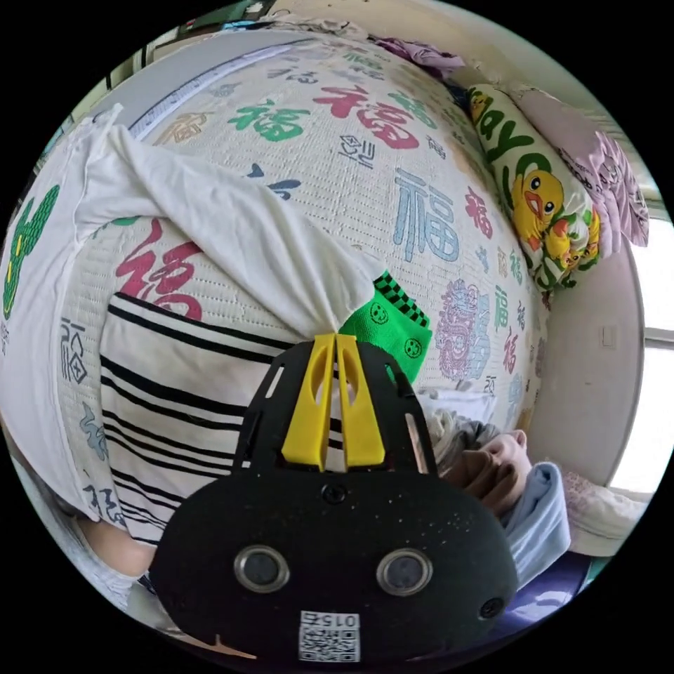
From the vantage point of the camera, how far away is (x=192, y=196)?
14.8 centimetres

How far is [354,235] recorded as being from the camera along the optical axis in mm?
221

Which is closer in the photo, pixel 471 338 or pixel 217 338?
pixel 217 338

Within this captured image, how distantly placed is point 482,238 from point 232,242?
0.495m

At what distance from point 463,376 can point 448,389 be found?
1.97 inches

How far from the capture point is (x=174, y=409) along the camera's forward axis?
0.152m

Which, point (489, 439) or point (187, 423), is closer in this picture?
point (187, 423)

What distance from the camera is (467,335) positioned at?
31.8cm

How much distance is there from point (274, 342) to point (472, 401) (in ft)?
1.144

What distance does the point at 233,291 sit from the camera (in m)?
0.173

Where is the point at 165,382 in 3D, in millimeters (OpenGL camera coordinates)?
(-168, -40, -146)

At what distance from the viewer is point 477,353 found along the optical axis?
33.8 cm

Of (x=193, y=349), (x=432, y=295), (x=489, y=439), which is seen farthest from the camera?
(x=432, y=295)

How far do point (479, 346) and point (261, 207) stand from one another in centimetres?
43.4

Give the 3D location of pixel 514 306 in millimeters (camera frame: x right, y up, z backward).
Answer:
(516, 102, -438)

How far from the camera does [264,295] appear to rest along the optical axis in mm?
179

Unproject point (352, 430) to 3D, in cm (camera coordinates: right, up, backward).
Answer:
(0.5, -3.2, -6.7)

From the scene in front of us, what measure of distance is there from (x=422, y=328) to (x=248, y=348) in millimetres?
180

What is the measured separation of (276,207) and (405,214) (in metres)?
0.186

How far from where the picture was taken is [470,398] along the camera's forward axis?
303 millimetres

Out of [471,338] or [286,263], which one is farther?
[471,338]

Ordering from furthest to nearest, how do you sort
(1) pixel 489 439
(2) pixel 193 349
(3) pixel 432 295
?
(3) pixel 432 295 → (1) pixel 489 439 → (2) pixel 193 349

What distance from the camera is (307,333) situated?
19.0cm
